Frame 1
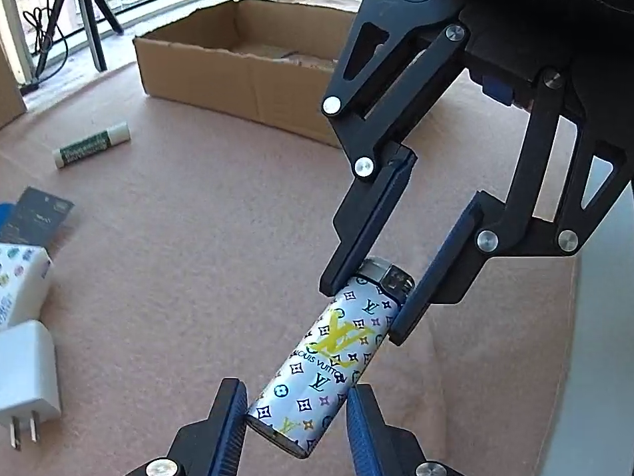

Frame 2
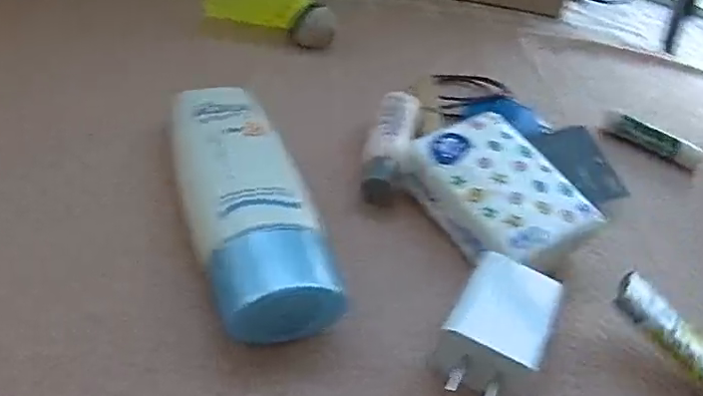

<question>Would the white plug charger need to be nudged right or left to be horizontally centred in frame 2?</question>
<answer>Left.</answer>
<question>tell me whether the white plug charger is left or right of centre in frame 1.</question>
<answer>Left.</answer>
